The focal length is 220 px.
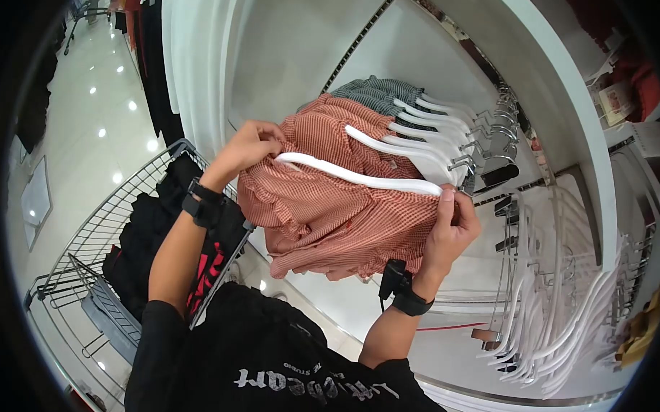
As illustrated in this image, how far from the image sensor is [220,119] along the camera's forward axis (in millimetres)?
499

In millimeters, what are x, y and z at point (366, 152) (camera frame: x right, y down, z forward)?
(56, -83, 333)

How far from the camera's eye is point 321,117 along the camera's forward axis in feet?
1.039

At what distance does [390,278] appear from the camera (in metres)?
0.313

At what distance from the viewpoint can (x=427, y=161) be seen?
10.43 inches

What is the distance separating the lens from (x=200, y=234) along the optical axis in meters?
0.268

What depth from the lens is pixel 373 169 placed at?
345mm

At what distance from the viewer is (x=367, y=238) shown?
0.344 metres

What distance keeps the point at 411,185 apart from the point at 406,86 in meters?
0.294

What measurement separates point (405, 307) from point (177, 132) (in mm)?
1025

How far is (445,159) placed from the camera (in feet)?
0.859

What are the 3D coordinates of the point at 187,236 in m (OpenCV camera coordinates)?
(-0.187, 0.040, 0.244)

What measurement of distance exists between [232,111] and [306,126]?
1.143 metres

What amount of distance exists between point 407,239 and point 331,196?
0.130 m

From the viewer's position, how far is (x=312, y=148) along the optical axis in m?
0.366

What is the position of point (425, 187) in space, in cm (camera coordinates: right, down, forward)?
(11.0, -2.1, 23.9)
